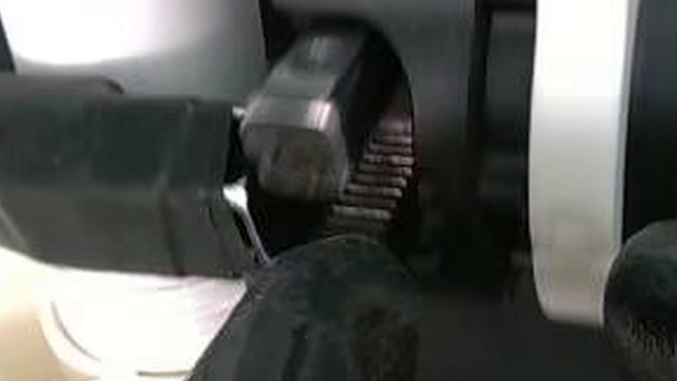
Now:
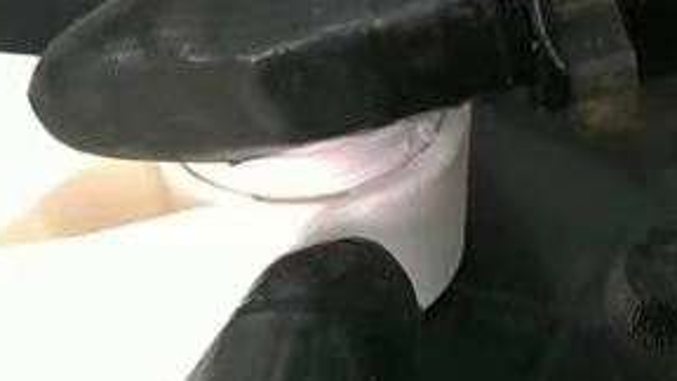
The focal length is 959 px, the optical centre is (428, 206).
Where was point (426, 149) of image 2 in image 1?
hidden
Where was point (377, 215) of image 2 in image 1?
out of view
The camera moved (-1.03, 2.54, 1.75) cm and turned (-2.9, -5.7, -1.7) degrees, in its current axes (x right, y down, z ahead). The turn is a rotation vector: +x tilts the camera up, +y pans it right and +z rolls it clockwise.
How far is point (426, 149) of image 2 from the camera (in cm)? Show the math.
Same point in image 1: hidden, so can't triangulate
Depth ~ 14.6 cm
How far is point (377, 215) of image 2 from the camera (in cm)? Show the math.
Same point in image 1: out of view, so can't triangulate
Depth ~ 14.4 cm
